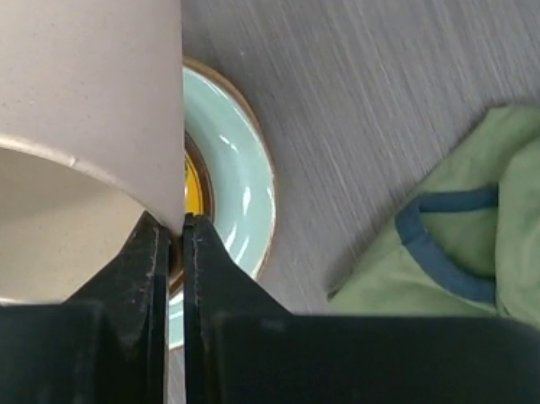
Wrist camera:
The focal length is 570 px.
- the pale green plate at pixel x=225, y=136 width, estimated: 0.038 m.
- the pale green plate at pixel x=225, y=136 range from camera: 0.347 m.
